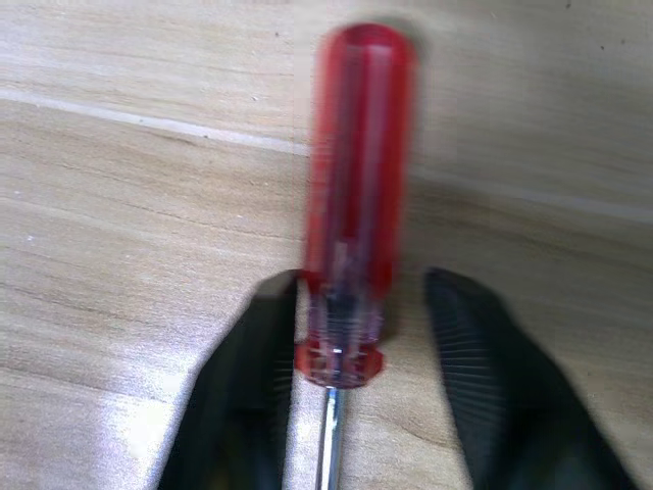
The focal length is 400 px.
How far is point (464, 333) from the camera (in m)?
0.08
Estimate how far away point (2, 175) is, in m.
0.12
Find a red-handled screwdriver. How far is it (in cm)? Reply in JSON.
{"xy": [368, 58], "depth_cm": 10.0}
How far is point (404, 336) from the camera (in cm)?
10.9
